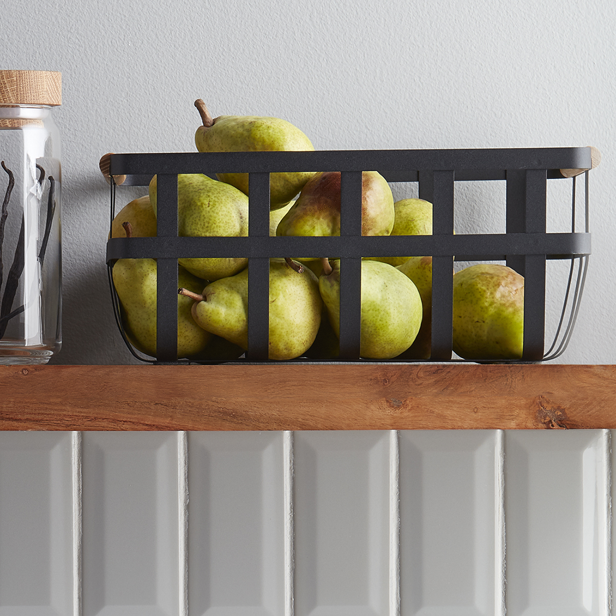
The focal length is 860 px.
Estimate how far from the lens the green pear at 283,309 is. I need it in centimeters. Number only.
61.4

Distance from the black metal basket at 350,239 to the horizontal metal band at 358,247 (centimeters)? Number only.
0.8

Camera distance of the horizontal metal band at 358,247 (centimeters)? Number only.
61.3

